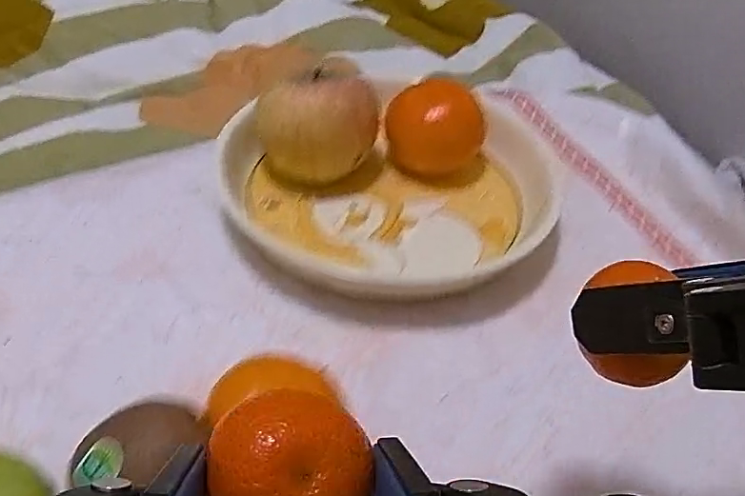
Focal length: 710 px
- After rotating the image 360 degrees, is the orange @ (435,128) on the right or left of the mandarin @ (291,466)?
A) left
B) right
- B
- If a scanner swept across the photo starting from its left edge, which would it reach first, the orange @ (435,128) or the mandarin @ (291,466)?
A) the orange
B) the mandarin
- B
- If the camera may only move in a straight line, which of the mandarin @ (291,466) or the yellowish apple is the longer trip to bump?
A) the yellowish apple
B) the mandarin
- A
